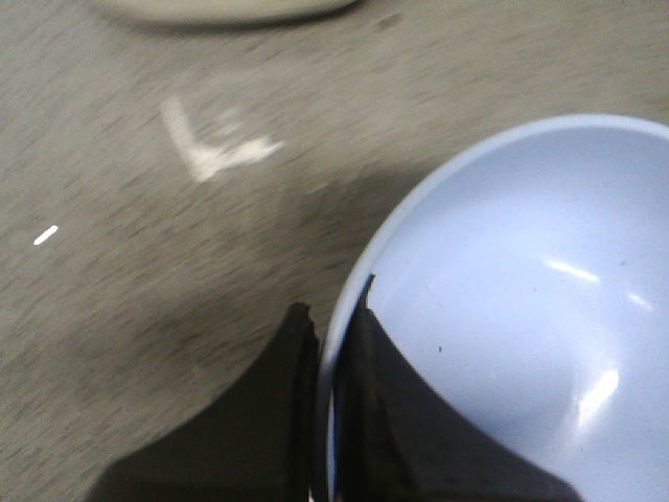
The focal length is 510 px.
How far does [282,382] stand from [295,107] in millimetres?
183

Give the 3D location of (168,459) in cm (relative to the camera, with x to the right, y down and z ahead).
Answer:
(-2.0, 2.8, 6.1)

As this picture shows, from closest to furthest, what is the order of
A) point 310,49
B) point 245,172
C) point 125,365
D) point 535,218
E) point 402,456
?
point 402,456 < point 535,218 < point 125,365 < point 245,172 < point 310,49

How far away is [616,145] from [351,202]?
4.89 inches

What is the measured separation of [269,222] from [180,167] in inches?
1.85

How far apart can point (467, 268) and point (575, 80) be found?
0.17m

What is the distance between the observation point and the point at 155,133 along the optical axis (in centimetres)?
23.4

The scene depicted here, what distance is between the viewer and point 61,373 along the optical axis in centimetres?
20.4

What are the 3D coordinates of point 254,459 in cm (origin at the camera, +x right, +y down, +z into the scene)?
(-1.0, 2.8, 6.2)

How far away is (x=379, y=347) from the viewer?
9.9cm

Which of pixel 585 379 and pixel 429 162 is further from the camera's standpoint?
pixel 429 162

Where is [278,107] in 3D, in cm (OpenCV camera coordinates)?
(-2.7, -5.8, 24.6)

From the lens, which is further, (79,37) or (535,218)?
(79,37)

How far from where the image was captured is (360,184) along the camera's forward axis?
24.3cm

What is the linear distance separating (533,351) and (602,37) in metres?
0.21

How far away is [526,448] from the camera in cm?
16.1

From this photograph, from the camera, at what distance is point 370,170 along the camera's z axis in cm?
24.6

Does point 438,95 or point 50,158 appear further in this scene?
point 438,95

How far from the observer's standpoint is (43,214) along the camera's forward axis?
0.22 m

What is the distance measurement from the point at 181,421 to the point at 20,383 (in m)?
0.06

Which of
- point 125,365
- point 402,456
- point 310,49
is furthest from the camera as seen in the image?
point 310,49

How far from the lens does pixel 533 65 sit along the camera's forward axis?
0.900 feet

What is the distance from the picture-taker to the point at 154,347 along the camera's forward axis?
0.692ft
